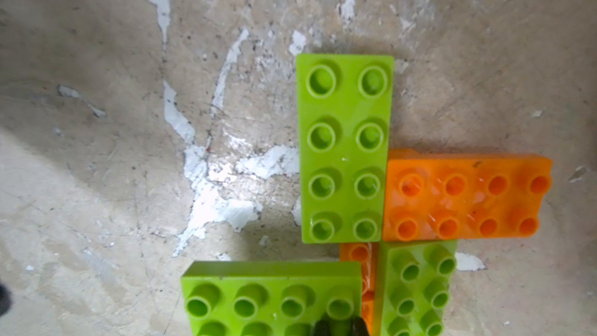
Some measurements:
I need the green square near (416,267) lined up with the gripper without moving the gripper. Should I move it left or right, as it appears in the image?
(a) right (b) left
b
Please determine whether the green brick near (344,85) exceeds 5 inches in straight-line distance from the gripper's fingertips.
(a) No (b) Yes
a
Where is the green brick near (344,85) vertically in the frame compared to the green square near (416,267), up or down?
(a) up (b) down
a
